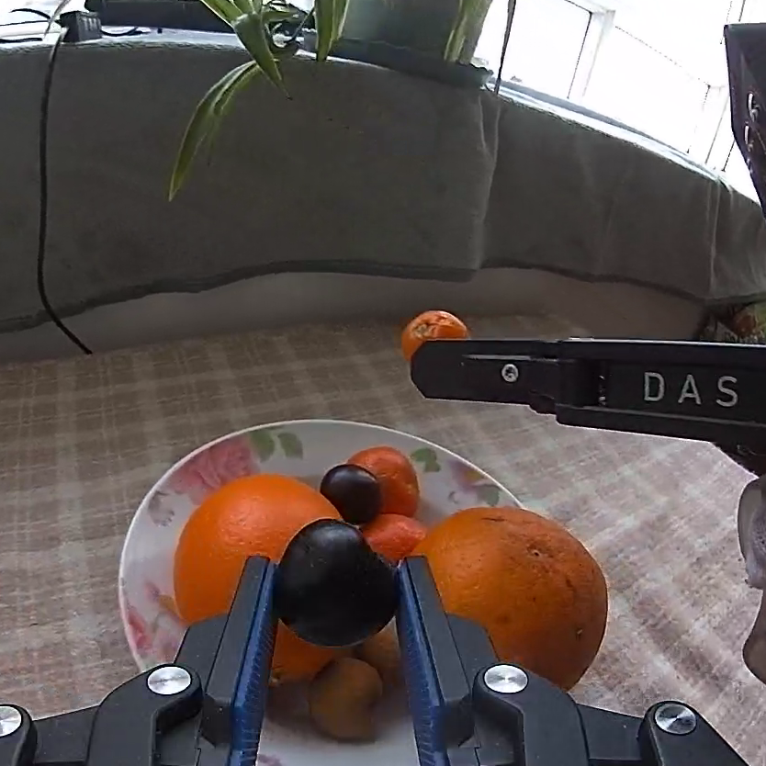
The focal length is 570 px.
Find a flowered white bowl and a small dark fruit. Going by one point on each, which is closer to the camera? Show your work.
Flowered white bowl: pixel (299, 760), depth ≈ 15.3 cm
Small dark fruit: pixel (335, 594), depth ≈ 10.8 cm
Comparison: 10.8 < 15.3
Closer to the camera: small dark fruit
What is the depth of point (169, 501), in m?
0.223
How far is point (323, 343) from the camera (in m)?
0.397
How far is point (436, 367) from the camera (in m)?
0.170
